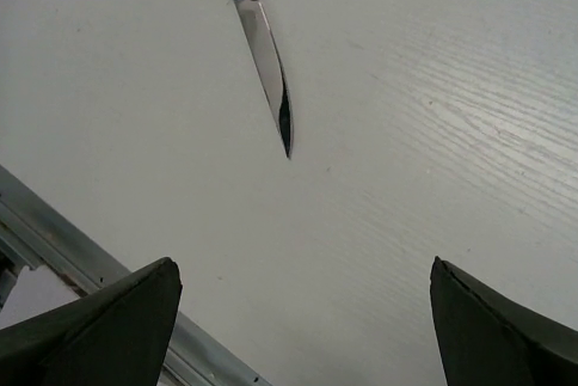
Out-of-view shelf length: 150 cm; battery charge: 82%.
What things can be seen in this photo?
A knife blade, a pale surface, a metal rail and two gripper fingers.
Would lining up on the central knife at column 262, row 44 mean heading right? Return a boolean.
false
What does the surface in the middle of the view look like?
It is a flat, whitish surface with a faint wood-grain pattern.
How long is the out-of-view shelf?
The out-of-view shelf is 150 cm long.
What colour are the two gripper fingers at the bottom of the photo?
The gripper fingers are black.
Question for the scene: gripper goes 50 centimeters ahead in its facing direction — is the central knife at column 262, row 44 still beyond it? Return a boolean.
false
